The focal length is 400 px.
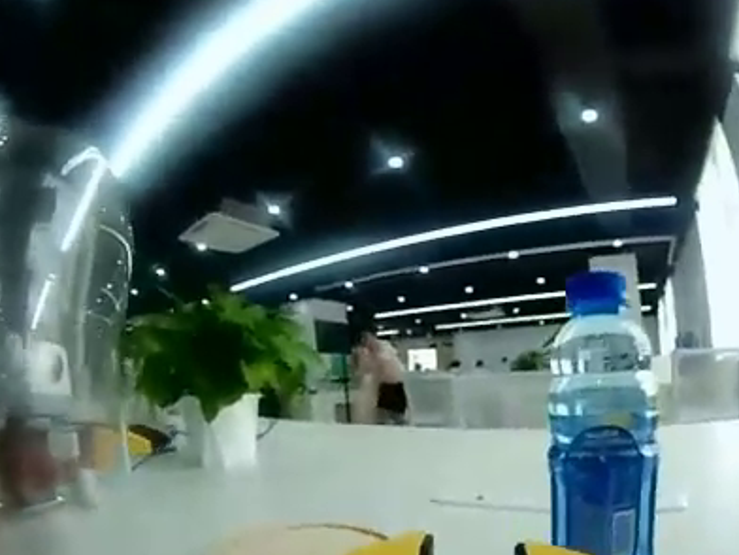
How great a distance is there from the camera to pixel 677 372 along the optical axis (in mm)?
1540

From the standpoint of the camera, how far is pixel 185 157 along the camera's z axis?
3279 millimetres

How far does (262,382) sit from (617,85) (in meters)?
2.900

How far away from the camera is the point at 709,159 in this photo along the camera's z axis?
2.476 meters

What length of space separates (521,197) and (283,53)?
8.728 ft

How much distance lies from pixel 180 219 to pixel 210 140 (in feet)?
4.924

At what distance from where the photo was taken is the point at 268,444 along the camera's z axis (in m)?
0.915

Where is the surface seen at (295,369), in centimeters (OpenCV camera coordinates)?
(-13.3, 15.2, 67.5)

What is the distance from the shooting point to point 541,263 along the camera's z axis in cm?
474.9

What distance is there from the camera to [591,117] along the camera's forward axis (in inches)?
101.67

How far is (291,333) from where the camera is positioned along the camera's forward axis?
0.703 meters

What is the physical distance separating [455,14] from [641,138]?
1.908 m

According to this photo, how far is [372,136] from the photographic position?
124.06 inches

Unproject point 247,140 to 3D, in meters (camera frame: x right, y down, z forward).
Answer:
(-1.077, -1.166, 3.162)

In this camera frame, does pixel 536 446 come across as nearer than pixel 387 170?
Yes

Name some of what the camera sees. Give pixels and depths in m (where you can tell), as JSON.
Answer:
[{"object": "clear dome cover", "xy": [8, 344]}, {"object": "bottle", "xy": [604, 433], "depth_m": 0.164}]

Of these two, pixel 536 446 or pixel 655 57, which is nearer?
pixel 536 446

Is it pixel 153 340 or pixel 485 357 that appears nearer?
pixel 153 340
